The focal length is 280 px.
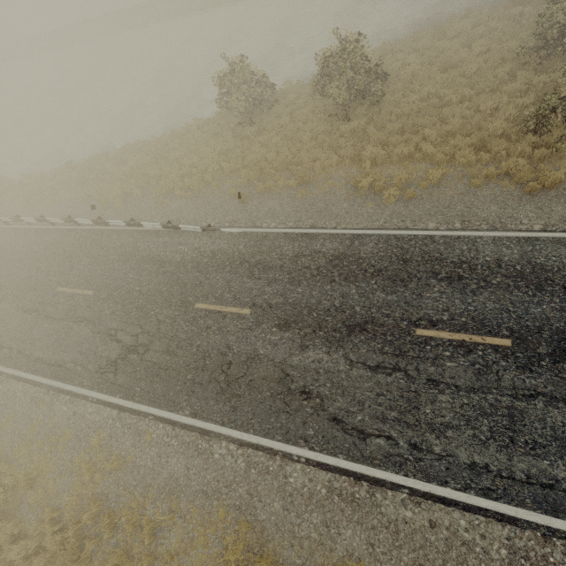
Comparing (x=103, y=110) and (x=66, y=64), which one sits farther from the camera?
(x=66, y=64)

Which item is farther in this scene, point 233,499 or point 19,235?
point 19,235

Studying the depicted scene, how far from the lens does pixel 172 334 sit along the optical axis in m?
10.0

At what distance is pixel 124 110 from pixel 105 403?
23211 millimetres

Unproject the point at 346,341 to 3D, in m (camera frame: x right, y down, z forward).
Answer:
(1.87, 1.74, 8.35)

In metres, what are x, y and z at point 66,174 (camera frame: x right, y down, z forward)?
(-13.99, -7.01, 18.31)

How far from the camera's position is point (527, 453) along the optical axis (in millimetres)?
6219

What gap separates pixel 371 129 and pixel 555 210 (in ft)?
25.4

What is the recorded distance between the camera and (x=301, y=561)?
6457mm

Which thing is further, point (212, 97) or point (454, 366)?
point (212, 97)

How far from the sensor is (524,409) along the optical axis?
656 centimetres

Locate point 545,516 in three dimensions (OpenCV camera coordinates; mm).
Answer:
(5313, 4740, 5734)

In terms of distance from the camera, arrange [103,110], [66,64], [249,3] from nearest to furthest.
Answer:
[103,110], [249,3], [66,64]

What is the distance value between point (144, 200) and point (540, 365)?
1705cm

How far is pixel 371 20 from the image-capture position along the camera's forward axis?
19156 millimetres

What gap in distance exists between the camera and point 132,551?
23.9 ft

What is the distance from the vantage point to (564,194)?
920 centimetres

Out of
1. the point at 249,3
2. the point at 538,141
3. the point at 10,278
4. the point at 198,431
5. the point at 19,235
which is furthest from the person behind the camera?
the point at 249,3

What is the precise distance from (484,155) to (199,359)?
12.6m

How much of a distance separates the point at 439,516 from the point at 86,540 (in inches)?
354

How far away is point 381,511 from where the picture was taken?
257 inches

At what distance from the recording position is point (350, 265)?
9609mm
